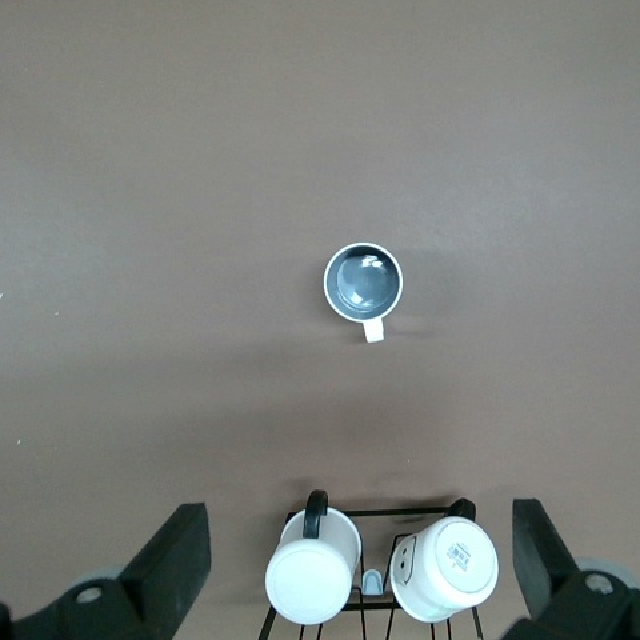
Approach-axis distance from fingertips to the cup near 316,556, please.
Roughly 0.327 metres.
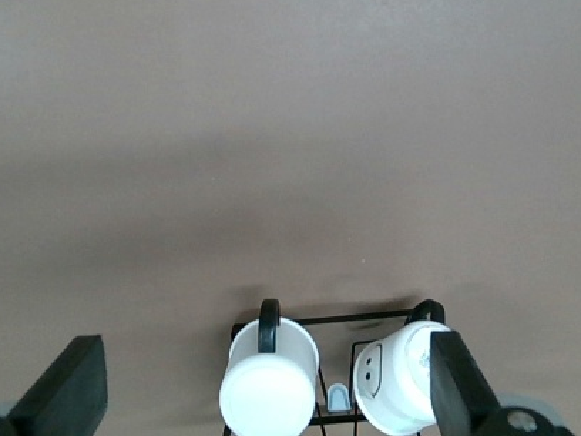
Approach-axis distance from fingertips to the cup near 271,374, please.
Roughly 0.311 metres.
